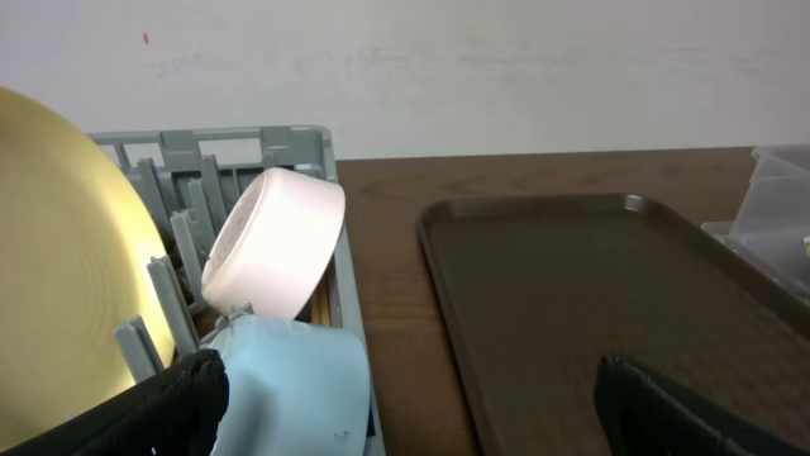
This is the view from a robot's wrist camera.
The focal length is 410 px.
I want to know how far the dish rack at (172, 185) is from the camera. Answer in a sentence.

In this image, the depth of the dish rack at (172, 185) is roughly 16.6 inches.

Do we move right or left to line up with the dish rack at (172, 185)? Answer in a sentence.

Relative to my fingers, the dish rack at (172, 185) is on my left.

